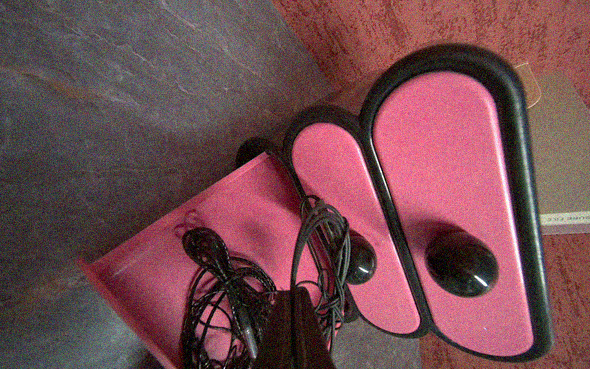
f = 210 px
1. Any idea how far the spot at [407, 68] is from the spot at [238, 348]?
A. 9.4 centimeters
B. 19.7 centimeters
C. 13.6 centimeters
B
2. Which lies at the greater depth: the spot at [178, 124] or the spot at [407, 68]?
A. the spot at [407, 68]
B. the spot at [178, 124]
B
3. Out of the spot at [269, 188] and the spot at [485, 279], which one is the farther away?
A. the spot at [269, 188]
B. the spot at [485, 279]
A
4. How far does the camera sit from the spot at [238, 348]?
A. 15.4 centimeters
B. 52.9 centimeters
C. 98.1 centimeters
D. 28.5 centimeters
A
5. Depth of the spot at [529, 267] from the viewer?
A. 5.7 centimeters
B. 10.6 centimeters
B
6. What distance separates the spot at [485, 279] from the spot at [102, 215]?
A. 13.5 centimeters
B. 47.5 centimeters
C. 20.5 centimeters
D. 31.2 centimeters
C
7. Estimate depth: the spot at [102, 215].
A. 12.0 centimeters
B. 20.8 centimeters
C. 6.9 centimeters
A
